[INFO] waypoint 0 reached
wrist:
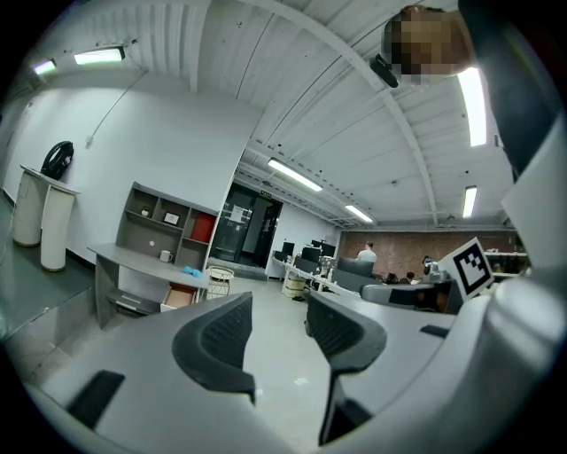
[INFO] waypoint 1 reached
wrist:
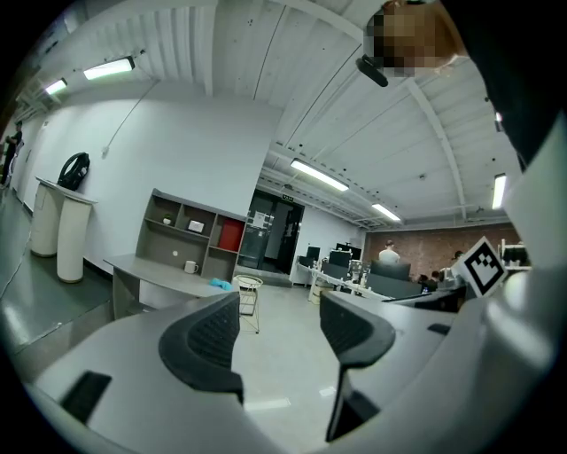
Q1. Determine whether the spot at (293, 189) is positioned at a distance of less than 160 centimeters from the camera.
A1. No.

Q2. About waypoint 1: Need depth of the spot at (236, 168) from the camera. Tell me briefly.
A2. Estimated at 127 centimeters.

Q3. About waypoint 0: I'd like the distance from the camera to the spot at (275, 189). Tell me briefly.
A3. 418 centimeters.

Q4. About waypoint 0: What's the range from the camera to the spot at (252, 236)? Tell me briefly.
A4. 460 centimeters from the camera.

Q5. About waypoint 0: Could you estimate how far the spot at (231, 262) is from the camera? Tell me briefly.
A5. 392 centimeters from the camera.

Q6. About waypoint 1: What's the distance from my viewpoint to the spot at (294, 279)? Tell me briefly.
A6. 415 centimeters or so.

